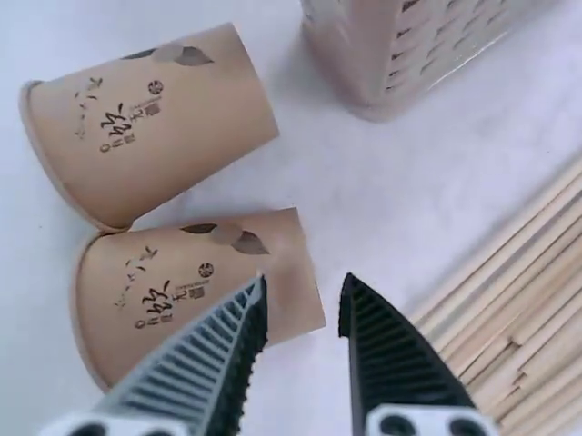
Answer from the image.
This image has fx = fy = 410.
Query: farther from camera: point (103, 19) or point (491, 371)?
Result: Point (103, 19)
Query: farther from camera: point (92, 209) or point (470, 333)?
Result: Point (470, 333)
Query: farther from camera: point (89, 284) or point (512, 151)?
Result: Point (512, 151)
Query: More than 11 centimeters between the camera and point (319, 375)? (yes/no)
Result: Yes
